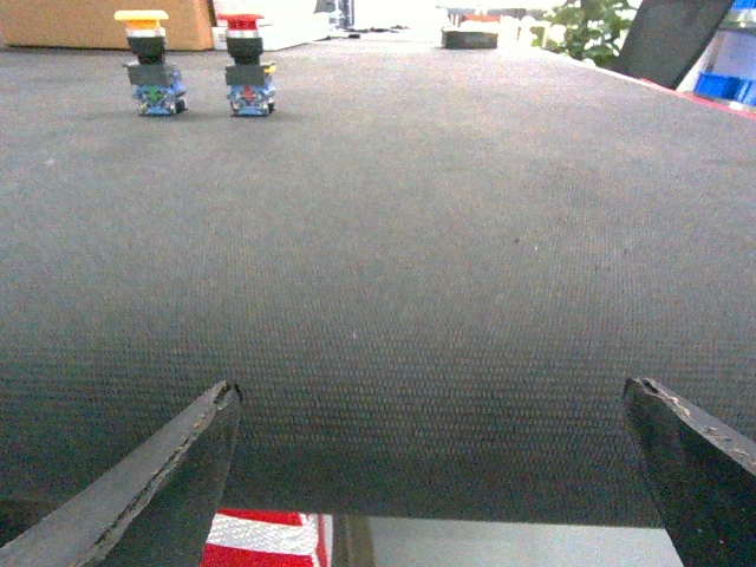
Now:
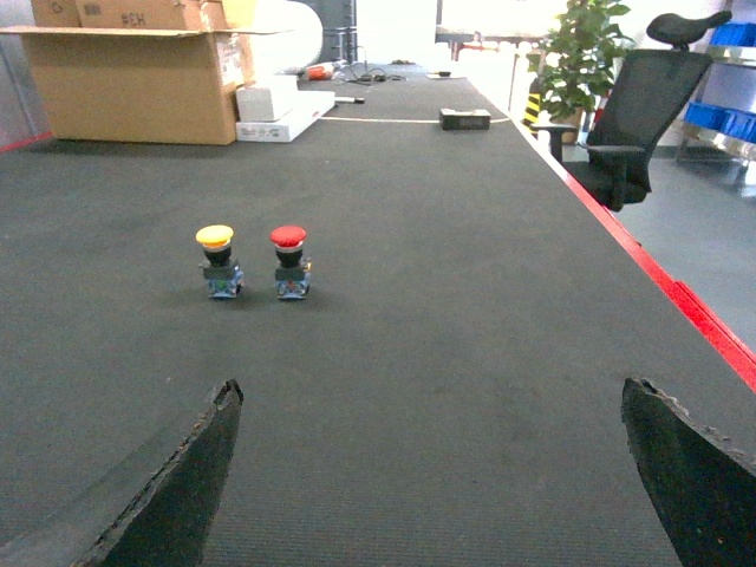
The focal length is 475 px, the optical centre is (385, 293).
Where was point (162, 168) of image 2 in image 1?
[121, 60]
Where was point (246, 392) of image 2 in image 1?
[160, 170]
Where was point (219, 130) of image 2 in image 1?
[191, 33]
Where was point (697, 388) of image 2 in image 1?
out of view
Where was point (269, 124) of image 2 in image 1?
hidden
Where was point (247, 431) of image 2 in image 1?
[148, 197]
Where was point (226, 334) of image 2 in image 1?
[150, 135]
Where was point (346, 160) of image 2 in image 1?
[336, 57]
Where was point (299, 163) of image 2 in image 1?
[281, 58]
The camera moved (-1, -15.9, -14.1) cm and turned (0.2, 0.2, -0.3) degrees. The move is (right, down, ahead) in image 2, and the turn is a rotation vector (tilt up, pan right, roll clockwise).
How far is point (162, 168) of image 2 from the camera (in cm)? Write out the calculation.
Same point in image 1: (121, 60)
Lens distortion: small
Without the rotation = (121, 60) rotated by (-0.2, -0.2, 0.3) degrees = (121, 60)
Disparity in y = 60 - 168 = -108 px
Pixels from centre = 60 - 293 = -233 px
Depth = (focal length · move down - pixels from centre · move ahead) / disparity = (475 · (-15.9) - (-233) · (-14.1)) / (-108) = (-7552.5 - 3285.3) / (-108) = -10837.8 / (-108) = 100.3 cm
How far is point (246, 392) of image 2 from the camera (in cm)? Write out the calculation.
Same point in image 1: (160, 170)
Lens distortion: small
Without the rotation = (160, 170) rotated by (-0.2, -0.2, 0.3) degrees = (159, 170)
Disparity in y = 170 - 392 = -222 px
Pixels from centre = 170 - 293 = -123 px
Depth = (focal length · move down - pixels from centre · move ahead) / disparity = (475 · (-15.9) - (-123) · (-14.1)) / (-222) = (-7552.5 - 1734.3) / (-222) = -9286.8 / (-222) = 41.8 cm
